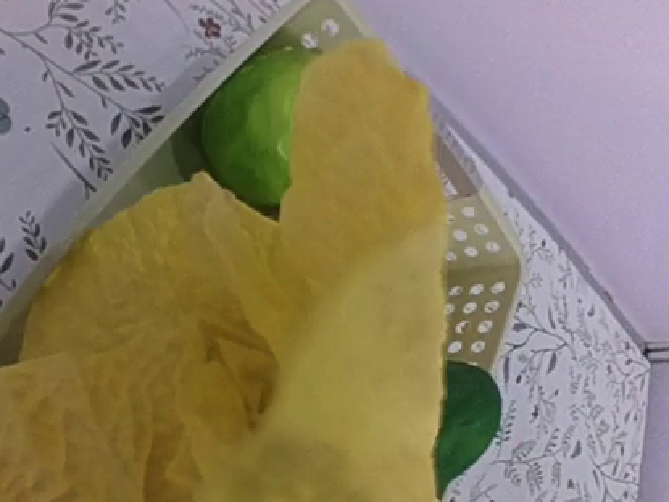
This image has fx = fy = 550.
Of the spot at pixel <648, 418> and the spot at pixel <626, 54>, the one nearer the lens is the spot at pixel <626, 54>.
Of the spot at pixel <158, 170> and the spot at pixel <555, 136>, the one nearer the lens is the spot at pixel <158, 170>.
Of the spot at pixel <594, 347> and the spot at pixel <42, 179>, the one nearer the lens is the spot at pixel <42, 179>.
The spot at pixel <108, 20> sits 26 cm from the camera.
The spot at pixel <42, 179> and the spot at pixel <158, 170> sit about 6 cm from each other.
